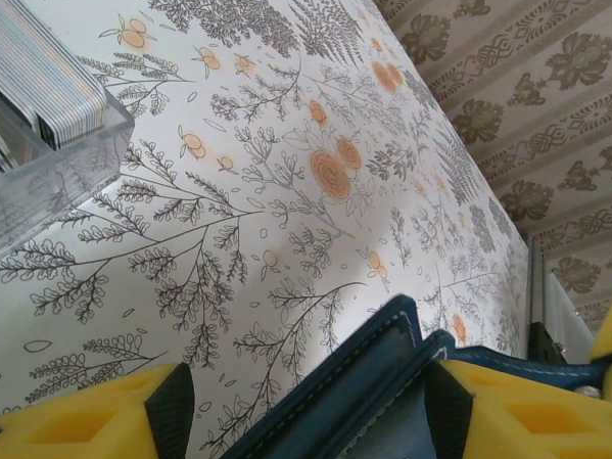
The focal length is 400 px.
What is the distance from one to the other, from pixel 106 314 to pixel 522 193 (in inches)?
23.88

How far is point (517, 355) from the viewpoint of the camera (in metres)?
0.383

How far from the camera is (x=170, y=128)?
191 mm

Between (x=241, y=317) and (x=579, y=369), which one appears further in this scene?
(x=241, y=317)

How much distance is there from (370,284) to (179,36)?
18.6 centimetres

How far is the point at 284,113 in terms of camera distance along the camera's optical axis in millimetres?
267

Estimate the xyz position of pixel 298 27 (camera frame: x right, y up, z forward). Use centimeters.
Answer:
(-0.6, 17.2, 33.9)

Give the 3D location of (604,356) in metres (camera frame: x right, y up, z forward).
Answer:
(0.082, -0.035, 0.108)

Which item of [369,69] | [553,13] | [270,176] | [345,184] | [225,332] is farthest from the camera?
[553,13]

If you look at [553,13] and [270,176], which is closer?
[270,176]

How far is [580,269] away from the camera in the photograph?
597mm

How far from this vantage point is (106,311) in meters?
0.136

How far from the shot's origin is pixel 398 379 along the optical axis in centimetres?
9.0

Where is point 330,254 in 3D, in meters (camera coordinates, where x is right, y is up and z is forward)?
(0.015, -0.015, 0.239)

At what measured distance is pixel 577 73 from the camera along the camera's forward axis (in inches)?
19.81

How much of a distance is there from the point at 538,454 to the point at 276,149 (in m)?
0.212

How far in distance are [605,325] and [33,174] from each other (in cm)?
15.9

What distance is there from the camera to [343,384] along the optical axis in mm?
90

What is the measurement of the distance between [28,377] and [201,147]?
4.91 inches

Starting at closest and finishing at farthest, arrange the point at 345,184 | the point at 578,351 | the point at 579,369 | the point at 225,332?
the point at 579,369 → the point at 225,332 → the point at 345,184 → the point at 578,351

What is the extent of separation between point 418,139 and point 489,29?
230 millimetres

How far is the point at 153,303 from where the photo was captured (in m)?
0.150
